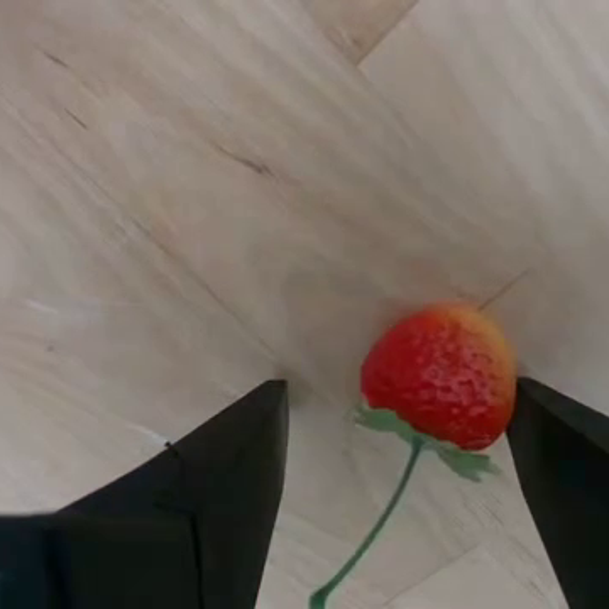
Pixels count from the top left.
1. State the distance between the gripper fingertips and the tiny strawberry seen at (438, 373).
roughly 2.1 cm
